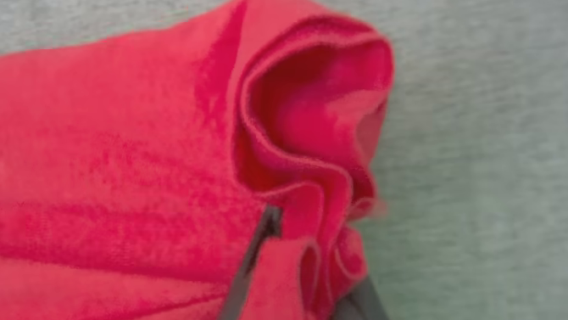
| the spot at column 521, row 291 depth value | 4.0 inches. |
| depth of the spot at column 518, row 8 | 4.1 inches. |
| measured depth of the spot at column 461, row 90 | 4.1 inches. |
